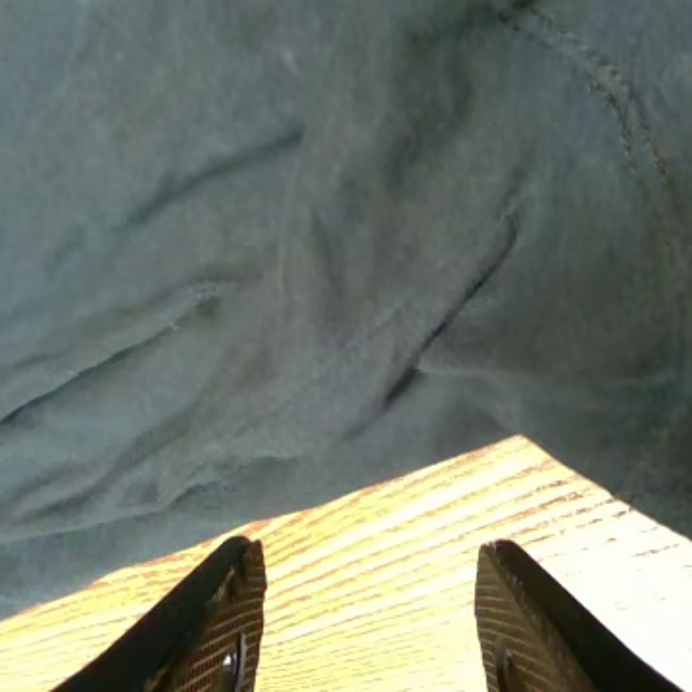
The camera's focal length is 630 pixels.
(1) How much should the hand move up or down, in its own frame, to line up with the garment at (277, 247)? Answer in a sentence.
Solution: For the arm to point straight at the garment at (277, 247), its up/down shift in the gripper's frame is 2.6 cm up.
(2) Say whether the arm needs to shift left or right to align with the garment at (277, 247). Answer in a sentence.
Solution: For alignment with the garment at (277, 247), the direction of travel is left.
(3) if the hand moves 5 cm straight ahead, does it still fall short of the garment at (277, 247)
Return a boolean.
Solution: true
